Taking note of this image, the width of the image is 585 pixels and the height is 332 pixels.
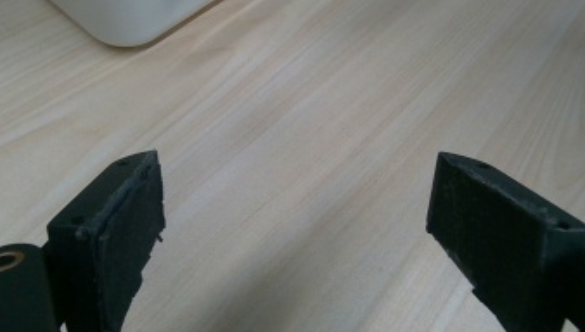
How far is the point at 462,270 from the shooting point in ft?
0.298

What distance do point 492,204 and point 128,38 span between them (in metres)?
0.169

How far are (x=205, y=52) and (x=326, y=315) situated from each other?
14.0 centimetres

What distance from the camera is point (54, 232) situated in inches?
2.34

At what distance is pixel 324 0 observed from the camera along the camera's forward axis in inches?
9.05

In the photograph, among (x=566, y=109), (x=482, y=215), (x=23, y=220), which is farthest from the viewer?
(x=566, y=109)

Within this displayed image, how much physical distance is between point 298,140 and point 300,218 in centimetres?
3.9

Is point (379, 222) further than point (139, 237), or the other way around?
point (379, 222)

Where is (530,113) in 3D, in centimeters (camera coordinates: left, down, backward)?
(-12.8, -2.9, -21.2)

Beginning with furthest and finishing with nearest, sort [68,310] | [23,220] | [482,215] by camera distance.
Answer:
1. [23,220]
2. [482,215]
3. [68,310]

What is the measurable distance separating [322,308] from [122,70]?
0.146 m

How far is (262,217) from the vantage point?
160mm

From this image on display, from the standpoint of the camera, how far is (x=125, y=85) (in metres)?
0.178

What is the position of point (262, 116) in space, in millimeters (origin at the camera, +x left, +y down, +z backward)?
(15, -24, -183)

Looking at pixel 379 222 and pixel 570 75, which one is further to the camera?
pixel 570 75

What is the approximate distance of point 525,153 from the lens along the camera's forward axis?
0.653ft

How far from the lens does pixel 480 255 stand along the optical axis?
8.5 cm

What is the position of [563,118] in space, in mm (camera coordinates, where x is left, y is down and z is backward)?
(-147, -26, -214)

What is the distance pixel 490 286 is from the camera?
0.270 ft

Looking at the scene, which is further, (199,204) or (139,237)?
(199,204)

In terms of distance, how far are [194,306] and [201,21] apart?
150mm

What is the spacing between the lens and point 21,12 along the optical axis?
188 mm

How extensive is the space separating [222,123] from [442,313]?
0.123 m
